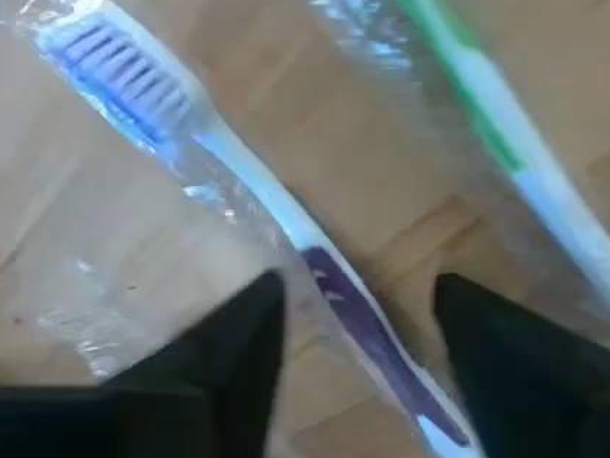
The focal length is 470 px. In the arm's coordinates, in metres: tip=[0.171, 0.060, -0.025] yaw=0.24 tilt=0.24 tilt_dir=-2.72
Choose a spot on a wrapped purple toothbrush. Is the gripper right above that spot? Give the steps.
Wrapped purple toothbrush: at (246, 210)
Going straight down, the gripper lands at: (364, 295)
Gap right in the picture ≈ -0.015 m
Gap up in the picture ≈ 0.030 m
Picture right, in the arm's axes = (cos(yaw), sin(yaw)) = (cos(0.24), sin(0.24)) = (0.971, 0.238)
Picture up, in the arm's axes = (-sin(yaw), cos(yaw)) = (-0.238, 0.971)
Move = gap right · picture right + gap up · picture up = -0.015 · (0.971, 0.238) + 0.030 · (-0.238, 0.971) = (-0.022, 0.026) m
Target = tip + move = (0.171, 0.060) + (-0.022, 0.026) = (0.149, 0.086) m
Distance to move = √((-0.022)² + 0.026²) = 0.034 m
Lined up (within 0.02 m)? 0.034 ≥ 0.02, so no
